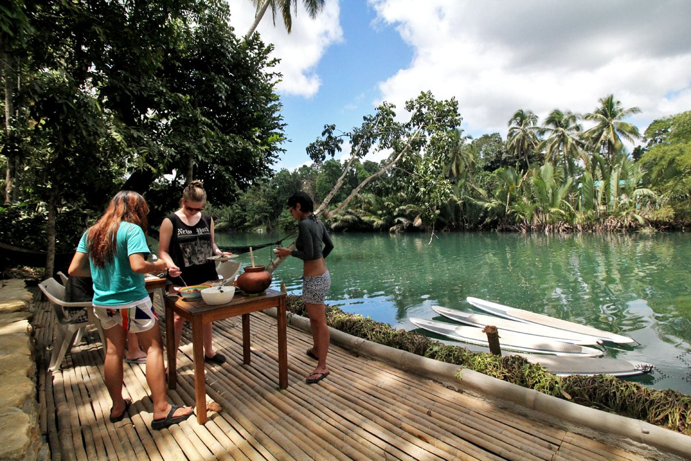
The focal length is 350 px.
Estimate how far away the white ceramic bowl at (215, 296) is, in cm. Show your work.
Endpoints: (200, 294), (235, 292)
Real size ≈ 22.2 cm
Apparent size = √((235 − 200)² + (294 − 292)²) = 35 px
Depth = focal length × real size / apparent size = 350 × 22.2 / 35 = 222.0 cm
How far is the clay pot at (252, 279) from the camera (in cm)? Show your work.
Endpoints: (236, 279), (271, 279)
Real size ≈ 25.4 cm
Apparent size = 271 − 236 = 35 px
Depth = focal length × real size / apparent size = 350 × 25.4 / 35 = 254.0 cm
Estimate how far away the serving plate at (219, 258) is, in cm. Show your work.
Endpoints: (206, 258), (236, 256)
Real size ≈ 22.7 cm
Apparent size = √((236 − 206)² + (258 − 256)²) = 30 px
Depth = focal length × real size / apparent size = 350 × 22.7 / 30 = 264.8 cm
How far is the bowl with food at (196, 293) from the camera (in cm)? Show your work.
Endpoints: (178, 291), (211, 287)
Real size ≈ 22.5 cm
Apparent size = √((211 − 178)² + (291 − 287)²) = 33 px
Depth = focal length × real size / apparent size = 350 × 22.5 / 33 = 238.6 cm
